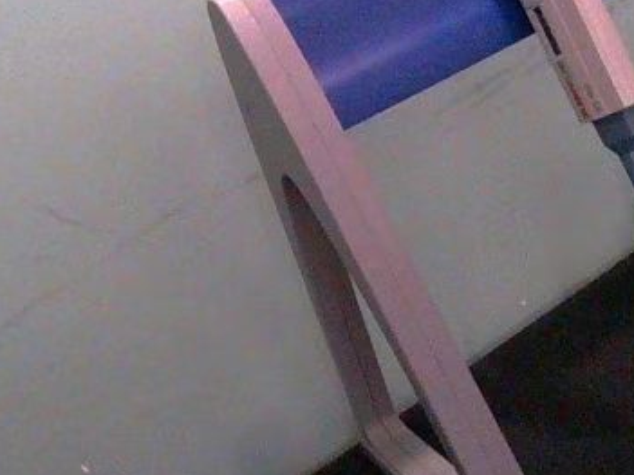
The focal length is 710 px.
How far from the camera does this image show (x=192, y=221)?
0.393 meters

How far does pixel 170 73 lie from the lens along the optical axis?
1.191ft

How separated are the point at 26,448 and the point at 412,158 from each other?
0.270m

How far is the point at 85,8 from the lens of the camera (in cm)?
33.9

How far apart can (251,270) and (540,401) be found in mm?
169

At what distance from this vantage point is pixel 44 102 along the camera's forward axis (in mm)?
347

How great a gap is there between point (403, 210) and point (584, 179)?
132 mm

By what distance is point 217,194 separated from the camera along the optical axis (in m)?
0.392

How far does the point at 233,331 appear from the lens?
42.1 cm

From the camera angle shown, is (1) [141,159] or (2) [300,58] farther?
(1) [141,159]

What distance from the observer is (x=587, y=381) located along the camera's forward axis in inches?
13.20

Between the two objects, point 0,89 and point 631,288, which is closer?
point 0,89

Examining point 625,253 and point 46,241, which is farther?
point 625,253

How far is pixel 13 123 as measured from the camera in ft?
1.134

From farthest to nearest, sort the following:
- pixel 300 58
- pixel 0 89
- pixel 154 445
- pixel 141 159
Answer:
1. pixel 154 445
2. pixel 141 159
3. pixel 0 89
4. pixel 300 58

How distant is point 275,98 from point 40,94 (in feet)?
0.713

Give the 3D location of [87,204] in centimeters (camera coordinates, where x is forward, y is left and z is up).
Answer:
(37.1, 12.0, 1.7)

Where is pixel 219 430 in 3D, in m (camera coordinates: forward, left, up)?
(0.438, 0.058, -0.113)

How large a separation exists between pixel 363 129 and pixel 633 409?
0.643 feet

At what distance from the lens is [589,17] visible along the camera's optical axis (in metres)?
0.200

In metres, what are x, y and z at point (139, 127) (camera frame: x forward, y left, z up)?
(0.367, 0.092, 0.058)

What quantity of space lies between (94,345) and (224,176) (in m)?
0.117

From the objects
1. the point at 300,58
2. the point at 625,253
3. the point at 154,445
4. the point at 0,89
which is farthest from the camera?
the point at 625,253
